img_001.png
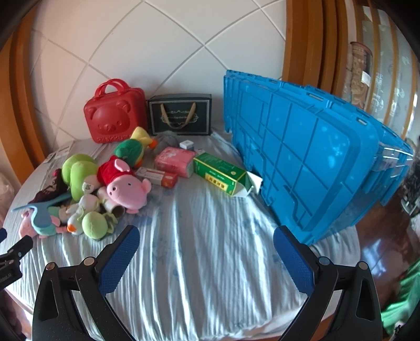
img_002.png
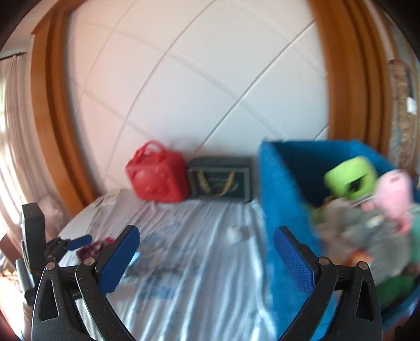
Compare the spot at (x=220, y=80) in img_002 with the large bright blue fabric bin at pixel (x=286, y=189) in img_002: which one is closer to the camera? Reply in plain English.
The large bright blue fabric bin at pixel (x=286, y=189) in img_002 is closest.
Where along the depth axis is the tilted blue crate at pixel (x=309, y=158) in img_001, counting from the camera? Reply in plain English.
It's 18.6 cm away.
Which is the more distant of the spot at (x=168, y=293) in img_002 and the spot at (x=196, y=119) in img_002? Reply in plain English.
The spot at (x=196, y=119) in img_002 is deeper.
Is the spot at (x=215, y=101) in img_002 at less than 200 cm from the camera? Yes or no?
Yes
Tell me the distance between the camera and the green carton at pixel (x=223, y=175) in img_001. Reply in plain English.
The camera is 43.2 cm from the green carton at pixel (x=223, y=175) in img_001.
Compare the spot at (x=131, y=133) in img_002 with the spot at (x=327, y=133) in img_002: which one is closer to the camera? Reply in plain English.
The spot at (x=327, y=133) in img_002 is closest.
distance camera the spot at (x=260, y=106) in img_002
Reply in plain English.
About 65.1 cm from the camera.
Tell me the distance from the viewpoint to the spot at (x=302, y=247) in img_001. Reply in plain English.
Approximately 7.5 cm.
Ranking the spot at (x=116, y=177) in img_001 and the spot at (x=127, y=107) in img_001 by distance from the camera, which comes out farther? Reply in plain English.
The spot at (x=127, y=107) in img_001 is farther.
